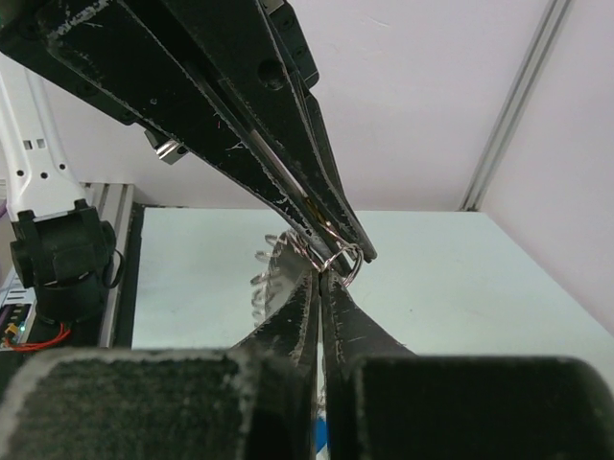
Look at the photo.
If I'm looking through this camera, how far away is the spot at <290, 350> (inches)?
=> 3.1 in.
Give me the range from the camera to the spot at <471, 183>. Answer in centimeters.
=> 93.6 cm.
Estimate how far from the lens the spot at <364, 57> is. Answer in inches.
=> 28.0 in.
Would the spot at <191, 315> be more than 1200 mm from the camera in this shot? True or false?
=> False.
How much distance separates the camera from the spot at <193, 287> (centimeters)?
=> 56.9 cm.
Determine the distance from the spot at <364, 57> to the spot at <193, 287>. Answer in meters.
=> 0.479 m.
